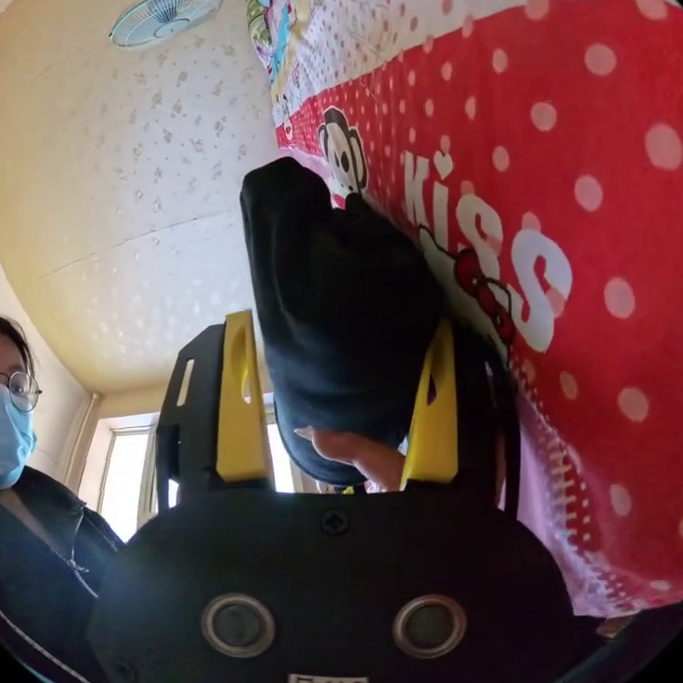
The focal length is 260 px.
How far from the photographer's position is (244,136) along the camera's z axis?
3.412ft

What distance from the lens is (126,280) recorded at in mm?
1390

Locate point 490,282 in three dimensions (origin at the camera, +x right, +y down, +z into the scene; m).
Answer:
(0.049, -0.018, 0.076)

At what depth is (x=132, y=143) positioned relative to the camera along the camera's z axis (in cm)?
85.3

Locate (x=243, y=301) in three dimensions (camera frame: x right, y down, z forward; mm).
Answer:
(-700, -279, 1761)

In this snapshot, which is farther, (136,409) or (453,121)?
(136,409)

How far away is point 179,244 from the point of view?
4.428ft

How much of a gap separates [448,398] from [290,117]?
2.959ft

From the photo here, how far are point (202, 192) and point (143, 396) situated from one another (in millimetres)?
1932

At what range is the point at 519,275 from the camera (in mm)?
59

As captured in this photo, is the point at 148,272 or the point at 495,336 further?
the point at 148,272

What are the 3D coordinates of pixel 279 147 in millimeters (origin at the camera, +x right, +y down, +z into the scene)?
(-309, -971, 1064)

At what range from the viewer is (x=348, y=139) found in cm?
19.9

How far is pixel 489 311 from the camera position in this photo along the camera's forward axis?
8.3 cm

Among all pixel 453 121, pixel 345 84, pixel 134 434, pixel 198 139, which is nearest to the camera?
pixel 453 121

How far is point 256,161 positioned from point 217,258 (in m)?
0.650

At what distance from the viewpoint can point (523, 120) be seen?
0.036 meters

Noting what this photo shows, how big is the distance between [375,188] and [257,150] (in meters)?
1.377

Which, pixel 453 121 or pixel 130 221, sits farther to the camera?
pixel 130 221

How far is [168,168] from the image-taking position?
102.8cm

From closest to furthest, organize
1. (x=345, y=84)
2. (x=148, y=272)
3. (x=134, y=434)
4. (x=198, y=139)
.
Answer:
(x=345, y=84) < (x=198, y=139) < (x=148, y=272) < (x=134, y=434)

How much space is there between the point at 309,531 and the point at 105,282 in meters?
2.138

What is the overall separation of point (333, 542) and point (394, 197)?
0.159 m
